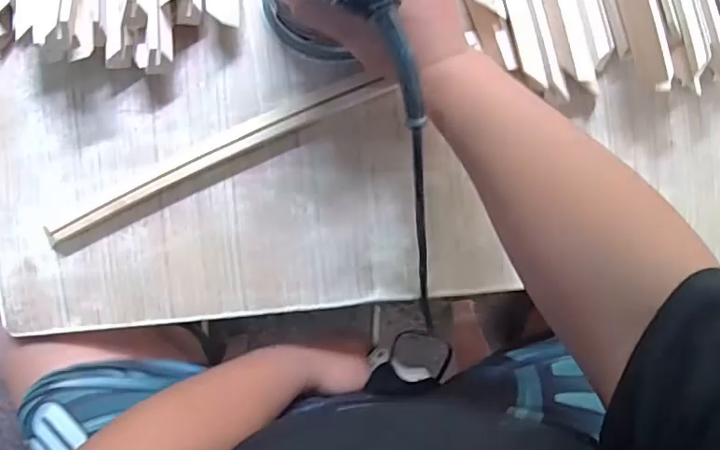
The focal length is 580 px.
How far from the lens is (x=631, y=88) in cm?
47.1

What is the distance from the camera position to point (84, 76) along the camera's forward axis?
45.7 centimetres

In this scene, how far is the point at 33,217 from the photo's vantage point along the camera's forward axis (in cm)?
46.2

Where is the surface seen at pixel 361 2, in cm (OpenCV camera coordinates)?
(0.3, -13.6, 33.1)

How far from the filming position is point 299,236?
47.0 cm

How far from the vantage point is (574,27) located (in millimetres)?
434

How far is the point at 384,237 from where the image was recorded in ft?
1.542

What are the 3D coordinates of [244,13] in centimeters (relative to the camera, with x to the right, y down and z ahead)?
(-9.2, -18.2, 45.9)

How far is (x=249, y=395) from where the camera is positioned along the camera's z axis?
434mm

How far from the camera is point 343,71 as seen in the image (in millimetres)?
467

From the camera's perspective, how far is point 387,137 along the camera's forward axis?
466 millimetres

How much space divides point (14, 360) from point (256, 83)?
36.0 centimetres

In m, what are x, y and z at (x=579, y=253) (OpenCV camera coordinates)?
(0.120, 0.012, 0.297)
